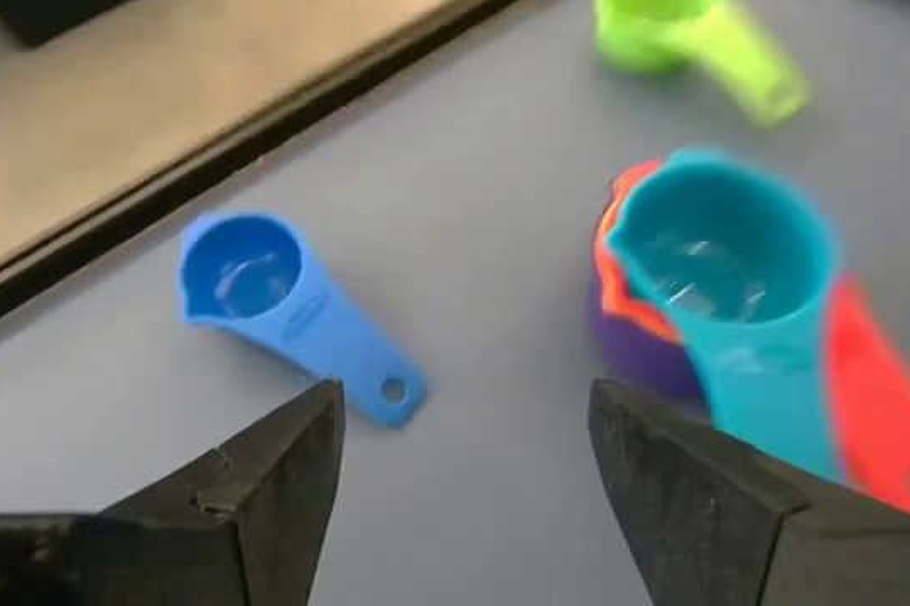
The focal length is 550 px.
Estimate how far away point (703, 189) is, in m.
0.21
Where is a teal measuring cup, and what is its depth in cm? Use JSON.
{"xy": [723, 245], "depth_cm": 22.0}
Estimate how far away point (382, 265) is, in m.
0.28
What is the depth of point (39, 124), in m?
1.82
